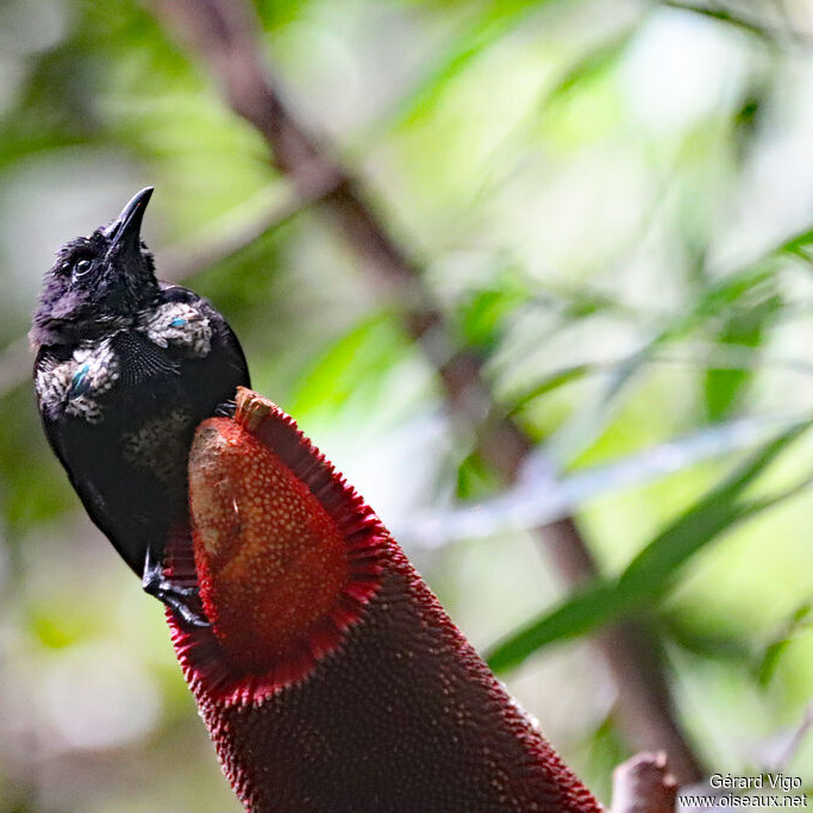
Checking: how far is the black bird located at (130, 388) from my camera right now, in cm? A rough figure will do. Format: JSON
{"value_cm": 37}
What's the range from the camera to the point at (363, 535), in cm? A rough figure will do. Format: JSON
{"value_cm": 37}
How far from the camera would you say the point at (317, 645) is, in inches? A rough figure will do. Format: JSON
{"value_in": 14}
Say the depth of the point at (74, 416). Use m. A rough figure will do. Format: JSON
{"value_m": 0.37}
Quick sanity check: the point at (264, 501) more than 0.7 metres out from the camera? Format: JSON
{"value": false}
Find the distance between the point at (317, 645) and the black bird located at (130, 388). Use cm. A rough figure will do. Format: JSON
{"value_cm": 6}
